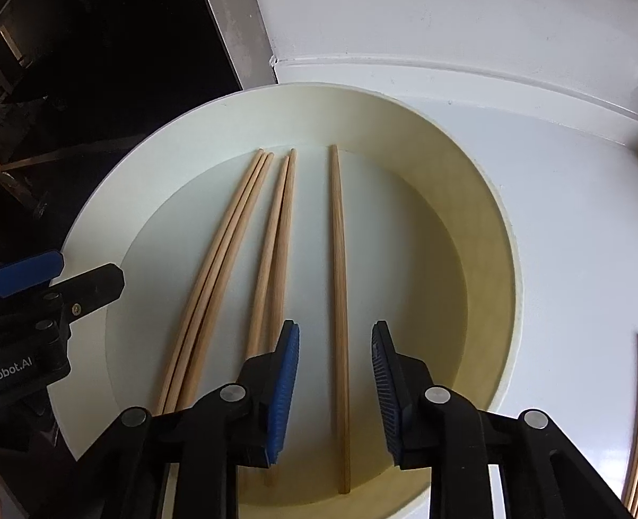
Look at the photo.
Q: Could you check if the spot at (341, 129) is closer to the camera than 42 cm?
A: Yep.
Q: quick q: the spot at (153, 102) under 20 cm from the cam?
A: Nope.
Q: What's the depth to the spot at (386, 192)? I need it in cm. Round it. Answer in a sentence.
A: The z-distance from the camera to the spot at (386, 192) is 22 cm.
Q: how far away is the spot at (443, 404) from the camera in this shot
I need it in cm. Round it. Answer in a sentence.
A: In camera coordinates, the spot at (443, 404) has a depth of 7 cm.
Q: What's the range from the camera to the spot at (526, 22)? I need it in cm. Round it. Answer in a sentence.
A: From where the picture was taken, the spot at (526, 22) is about 19 cm away.
